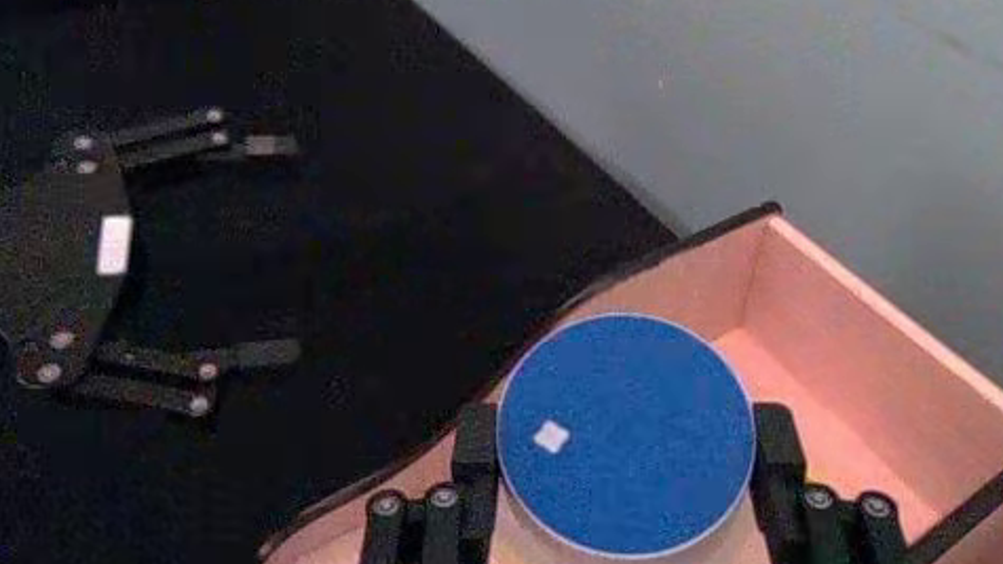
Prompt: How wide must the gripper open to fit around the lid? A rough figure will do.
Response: 47 millimetres

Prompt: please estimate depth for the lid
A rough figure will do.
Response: 151 millimetres

